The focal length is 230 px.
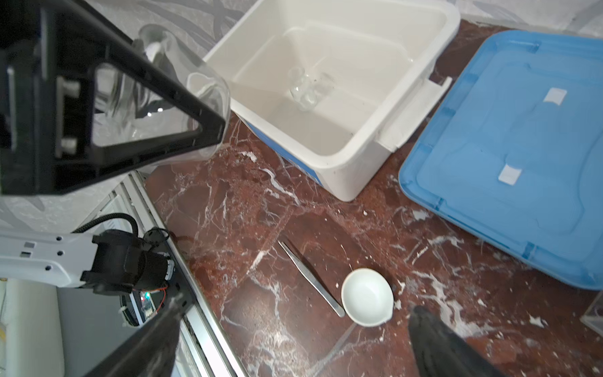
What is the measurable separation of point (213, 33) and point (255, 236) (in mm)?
505

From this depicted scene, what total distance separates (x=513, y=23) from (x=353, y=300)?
22.09 inches

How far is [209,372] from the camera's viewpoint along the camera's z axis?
0.354 m

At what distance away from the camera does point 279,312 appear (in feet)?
1.171

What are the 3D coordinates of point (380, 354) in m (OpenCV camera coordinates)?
(0.102, 0.201, 0.302)

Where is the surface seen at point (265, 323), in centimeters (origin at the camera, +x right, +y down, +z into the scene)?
(-5.7, 19.7, 35.7)

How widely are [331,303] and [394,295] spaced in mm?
88

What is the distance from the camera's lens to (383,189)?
1.254 ft

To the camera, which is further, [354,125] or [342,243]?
[354,125]

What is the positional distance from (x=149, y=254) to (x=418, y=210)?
45.6 centimetres

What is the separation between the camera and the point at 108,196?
0.595m

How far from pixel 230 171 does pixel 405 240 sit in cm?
36.3

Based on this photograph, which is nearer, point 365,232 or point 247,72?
point 365,232

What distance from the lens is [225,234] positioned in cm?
44.1

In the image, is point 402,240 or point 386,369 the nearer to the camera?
point 386,369

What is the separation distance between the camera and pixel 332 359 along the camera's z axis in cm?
31.5

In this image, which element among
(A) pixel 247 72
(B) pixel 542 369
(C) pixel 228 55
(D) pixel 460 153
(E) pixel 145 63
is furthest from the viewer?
(A) pixel 247 72

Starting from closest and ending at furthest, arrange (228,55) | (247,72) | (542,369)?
(542,369)
(228,55)
(247,72)

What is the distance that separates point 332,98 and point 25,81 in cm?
46.9

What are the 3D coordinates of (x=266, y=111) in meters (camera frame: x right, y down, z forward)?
(-0.081, -0.164, 0.516)

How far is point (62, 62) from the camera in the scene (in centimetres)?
7.0

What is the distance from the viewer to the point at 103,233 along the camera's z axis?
13.36 inches

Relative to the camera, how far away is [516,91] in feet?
1.217
